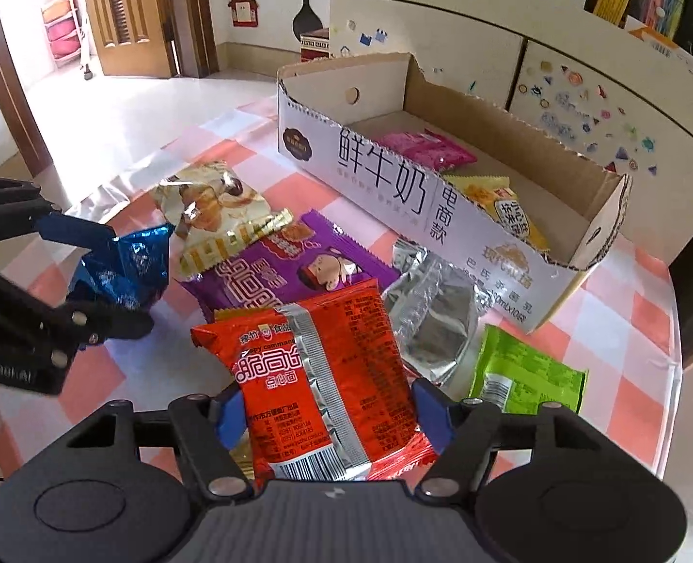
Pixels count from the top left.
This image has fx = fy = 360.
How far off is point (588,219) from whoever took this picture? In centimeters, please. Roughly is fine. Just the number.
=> 31
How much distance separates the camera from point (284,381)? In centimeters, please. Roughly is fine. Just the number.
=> 12
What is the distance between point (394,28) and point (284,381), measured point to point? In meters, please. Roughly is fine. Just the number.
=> 0.43
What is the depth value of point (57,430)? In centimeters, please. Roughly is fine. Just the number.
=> 17
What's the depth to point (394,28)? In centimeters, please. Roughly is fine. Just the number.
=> 36
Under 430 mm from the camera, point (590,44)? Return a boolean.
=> True
